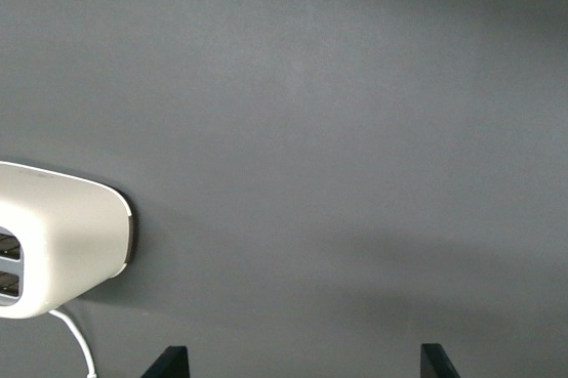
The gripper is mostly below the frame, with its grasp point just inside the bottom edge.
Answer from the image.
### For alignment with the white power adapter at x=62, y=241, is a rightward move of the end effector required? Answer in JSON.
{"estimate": false}

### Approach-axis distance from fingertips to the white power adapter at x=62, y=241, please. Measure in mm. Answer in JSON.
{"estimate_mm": 252}

